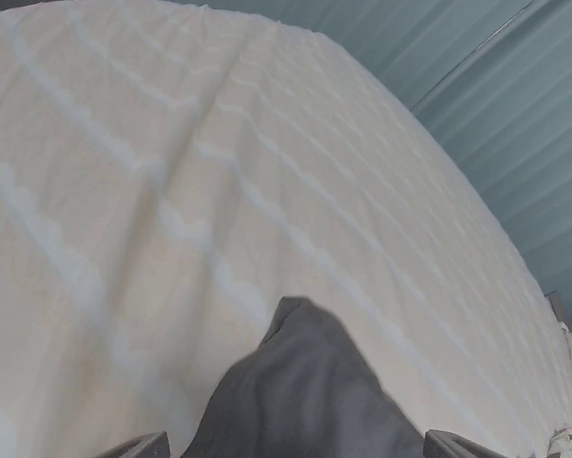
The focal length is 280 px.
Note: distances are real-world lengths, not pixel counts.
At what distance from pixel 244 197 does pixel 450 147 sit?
1317mm

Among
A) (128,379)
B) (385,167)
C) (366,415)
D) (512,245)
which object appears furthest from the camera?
(512,245)

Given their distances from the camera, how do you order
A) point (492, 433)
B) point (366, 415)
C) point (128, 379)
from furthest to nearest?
1. point (492, 433)
2. point (366, 415)
3. point (128, 379)

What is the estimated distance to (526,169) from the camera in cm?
105.8

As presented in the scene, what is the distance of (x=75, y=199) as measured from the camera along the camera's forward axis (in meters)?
0.15

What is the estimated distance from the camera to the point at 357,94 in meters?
0.64

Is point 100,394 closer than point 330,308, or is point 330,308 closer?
point 100,394

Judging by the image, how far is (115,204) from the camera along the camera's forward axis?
0.521 ft

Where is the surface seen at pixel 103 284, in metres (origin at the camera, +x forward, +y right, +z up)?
(0.120, -0.089, -0.023)

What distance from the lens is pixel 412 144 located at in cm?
65.5

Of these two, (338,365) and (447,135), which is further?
(447,135)

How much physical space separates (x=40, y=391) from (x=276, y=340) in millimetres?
125

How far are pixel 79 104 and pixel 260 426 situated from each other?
0.27 metres

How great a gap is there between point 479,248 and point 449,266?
0.25m

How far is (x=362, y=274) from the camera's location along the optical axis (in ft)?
0.80

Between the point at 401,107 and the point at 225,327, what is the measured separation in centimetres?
100.1

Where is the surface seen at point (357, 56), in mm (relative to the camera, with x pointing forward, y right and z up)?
(1226, 317, 811)

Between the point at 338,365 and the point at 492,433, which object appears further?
the point at 492,433

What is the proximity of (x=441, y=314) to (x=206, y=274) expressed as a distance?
0.893 feet

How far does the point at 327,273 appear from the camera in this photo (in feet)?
0.72

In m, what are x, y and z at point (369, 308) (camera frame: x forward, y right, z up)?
(0.223, 0.071, -0.065)

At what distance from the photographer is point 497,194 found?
117.2 centimetres

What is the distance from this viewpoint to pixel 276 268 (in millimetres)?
194
